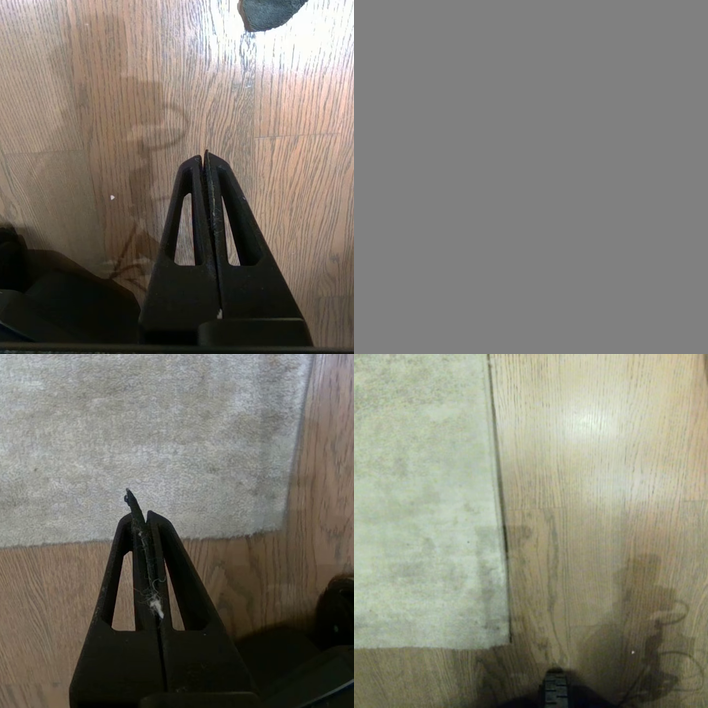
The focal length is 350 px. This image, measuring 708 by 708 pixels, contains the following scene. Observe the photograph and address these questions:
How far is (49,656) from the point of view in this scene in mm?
576

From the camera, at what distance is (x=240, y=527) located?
1.647ft

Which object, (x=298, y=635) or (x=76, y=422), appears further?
(x=298, y=635)

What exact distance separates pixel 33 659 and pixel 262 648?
380 mm

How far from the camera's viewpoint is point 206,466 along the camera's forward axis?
18.38 inches

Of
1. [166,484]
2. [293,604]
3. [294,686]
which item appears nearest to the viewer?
[294,686]

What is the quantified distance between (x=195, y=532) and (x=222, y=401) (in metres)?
0.169

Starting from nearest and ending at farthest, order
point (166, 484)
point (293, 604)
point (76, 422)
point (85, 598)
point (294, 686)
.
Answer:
point (294, 686)
point (76, 422)
point (166, 484)
point (85, 598)
point (293, 604)

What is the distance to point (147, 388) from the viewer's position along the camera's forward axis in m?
0.422

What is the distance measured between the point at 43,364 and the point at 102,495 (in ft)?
0.566

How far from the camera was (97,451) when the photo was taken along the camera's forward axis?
17.41 inches

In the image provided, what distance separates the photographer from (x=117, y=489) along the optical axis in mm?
465

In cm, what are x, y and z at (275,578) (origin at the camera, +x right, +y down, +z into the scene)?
(14.7, 7.3, 57.4)

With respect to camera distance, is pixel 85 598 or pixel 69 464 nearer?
pixel 69 464

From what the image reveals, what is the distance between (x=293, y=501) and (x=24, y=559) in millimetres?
394

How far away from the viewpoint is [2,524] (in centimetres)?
46.0

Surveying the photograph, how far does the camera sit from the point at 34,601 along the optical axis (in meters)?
0.529

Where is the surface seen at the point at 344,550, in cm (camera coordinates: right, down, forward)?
(24.3, 2.9, 56.9)

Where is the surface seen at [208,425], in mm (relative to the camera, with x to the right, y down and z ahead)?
(37, -129, 448)

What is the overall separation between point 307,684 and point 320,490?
260 mm

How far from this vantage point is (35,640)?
55.9cm

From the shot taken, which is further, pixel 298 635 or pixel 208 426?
pixel 298 635

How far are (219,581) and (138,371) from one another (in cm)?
32.1
